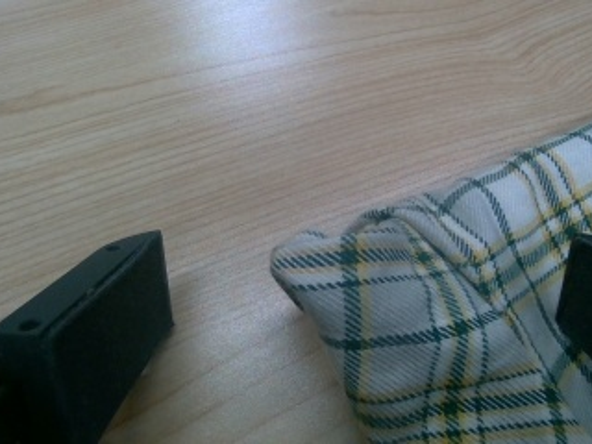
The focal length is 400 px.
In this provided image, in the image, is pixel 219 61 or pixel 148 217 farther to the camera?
pixel 219 61

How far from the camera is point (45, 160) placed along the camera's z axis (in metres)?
0.122

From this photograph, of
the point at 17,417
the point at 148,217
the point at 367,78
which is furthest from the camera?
the point at 367,78

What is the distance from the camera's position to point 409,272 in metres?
0.073

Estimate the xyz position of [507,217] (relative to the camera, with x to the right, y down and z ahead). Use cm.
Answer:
(5.2, -0.1, 9.5)

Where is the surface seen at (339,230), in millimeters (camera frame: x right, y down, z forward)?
(12, 2, 108)

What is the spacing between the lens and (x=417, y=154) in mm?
119

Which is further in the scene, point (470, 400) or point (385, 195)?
point (385, 195)

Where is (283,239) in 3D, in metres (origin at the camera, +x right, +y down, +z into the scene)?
(-0.003, 0.005, 0.107)

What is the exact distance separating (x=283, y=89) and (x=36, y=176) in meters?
0.077

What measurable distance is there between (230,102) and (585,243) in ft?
0.344

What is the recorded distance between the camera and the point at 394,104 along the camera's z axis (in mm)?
129

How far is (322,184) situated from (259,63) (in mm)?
53

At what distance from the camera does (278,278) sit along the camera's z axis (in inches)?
2.87

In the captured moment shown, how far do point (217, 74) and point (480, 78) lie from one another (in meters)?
0.090

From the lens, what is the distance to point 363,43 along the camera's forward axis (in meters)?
0.143

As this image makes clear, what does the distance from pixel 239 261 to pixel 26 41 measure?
0.378ft

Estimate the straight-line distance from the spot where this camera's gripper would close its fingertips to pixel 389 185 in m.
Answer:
0.020

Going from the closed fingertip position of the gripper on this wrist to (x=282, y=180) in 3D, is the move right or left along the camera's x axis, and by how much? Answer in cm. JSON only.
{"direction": "left", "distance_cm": 2.2}

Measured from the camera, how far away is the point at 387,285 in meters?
0.070

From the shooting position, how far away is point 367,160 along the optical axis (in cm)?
11.9

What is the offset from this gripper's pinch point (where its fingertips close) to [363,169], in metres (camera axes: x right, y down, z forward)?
(0.002, -0.023, 0.005)

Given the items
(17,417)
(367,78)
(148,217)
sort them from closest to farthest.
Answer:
(17,417) < (148,217) < (367,78)

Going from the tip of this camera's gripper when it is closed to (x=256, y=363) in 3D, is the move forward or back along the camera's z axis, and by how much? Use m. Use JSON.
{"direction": "back", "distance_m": 0.019}

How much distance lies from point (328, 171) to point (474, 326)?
6.1cm

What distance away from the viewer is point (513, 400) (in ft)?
0.240

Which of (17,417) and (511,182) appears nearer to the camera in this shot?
(17,417)
